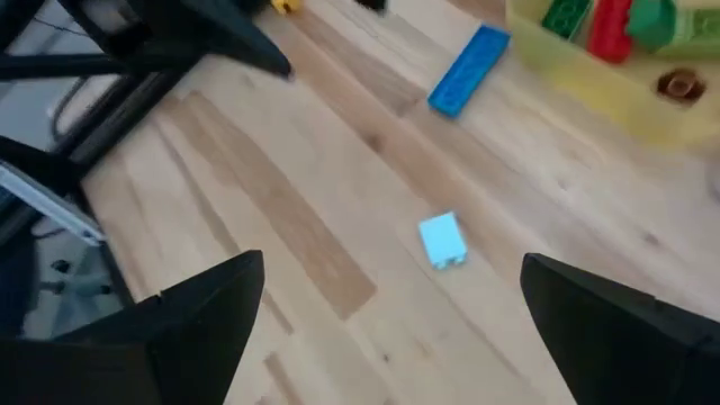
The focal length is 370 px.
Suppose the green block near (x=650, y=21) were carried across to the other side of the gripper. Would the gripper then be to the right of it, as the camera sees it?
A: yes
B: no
A

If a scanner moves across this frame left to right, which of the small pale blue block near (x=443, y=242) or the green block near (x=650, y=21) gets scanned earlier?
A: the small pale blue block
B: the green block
A

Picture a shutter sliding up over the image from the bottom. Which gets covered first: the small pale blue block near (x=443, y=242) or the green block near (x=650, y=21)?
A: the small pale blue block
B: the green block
A

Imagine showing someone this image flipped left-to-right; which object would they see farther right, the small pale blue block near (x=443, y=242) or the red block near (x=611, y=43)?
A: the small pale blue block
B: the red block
A

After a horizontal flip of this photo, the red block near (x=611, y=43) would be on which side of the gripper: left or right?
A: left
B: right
A

